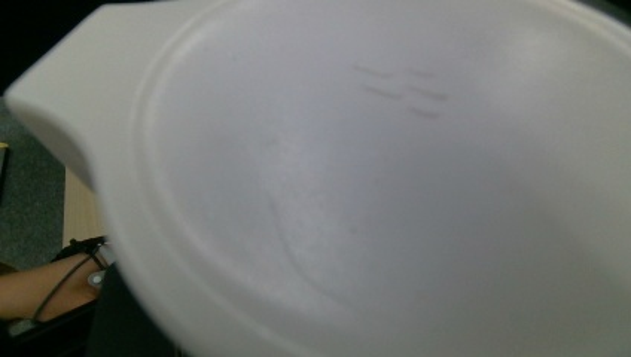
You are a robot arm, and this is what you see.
The camera is separated from the spot at (31, 162) by 1.250 meters.
The camera sees the spot at (29, 295) at a depth of 0.307 meters.
Of the spot at (34, 158) and the spot at (67, 296), the camera is farther from the spot at (34, 158).
The straight-line distance between the spot at (69, 264) and the spot at (29, 295) is 0.040 meters.
The distance from the camera to the spot at (69, 264) is 0.322 meters.
The image puts the spot at (63, 287) at a depth of 0.313 meters.
The range from the camera to the spot at (61, 290) is 0.312 meters.
